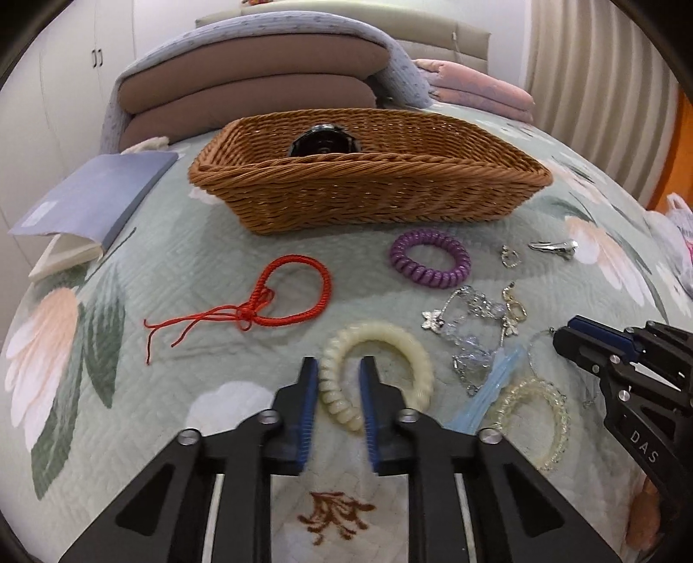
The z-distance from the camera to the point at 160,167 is 29.4 cm.
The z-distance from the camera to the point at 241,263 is 17.2 cm.
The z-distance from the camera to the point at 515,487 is 4.8 cm.
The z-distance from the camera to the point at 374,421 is 8.3 cm.
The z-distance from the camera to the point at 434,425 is 7.4 cm.
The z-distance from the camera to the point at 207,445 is 6.7 cm.
